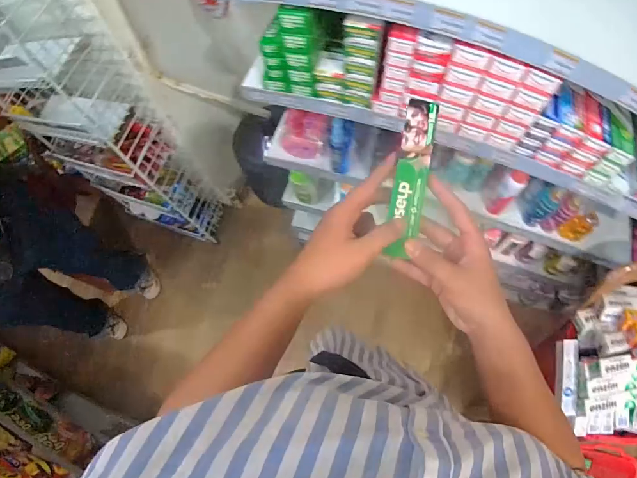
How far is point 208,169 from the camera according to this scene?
1.29 metres

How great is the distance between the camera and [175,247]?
145.9 cm

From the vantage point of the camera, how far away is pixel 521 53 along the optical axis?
0.37m

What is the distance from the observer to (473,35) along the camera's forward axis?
367 millimetres

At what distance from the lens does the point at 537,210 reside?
699 millimetres

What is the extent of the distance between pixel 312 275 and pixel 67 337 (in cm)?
146.3

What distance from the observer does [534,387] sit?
33.7cm

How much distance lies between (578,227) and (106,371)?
5.452 ft

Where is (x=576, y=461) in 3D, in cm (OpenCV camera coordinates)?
(28.5, 24.5, 31.9)

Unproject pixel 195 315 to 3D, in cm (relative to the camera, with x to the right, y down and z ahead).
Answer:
(-49.3, 29.2, 149.7)

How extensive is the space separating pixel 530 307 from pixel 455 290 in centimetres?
109.5

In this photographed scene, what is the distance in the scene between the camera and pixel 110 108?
76.9 cm

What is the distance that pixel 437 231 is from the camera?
0.41m

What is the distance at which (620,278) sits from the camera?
651 millimetres

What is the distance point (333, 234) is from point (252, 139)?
1148mm

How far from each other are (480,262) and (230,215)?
1292 mm

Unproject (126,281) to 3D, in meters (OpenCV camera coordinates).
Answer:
(-0.742, 0.143, 1.383)
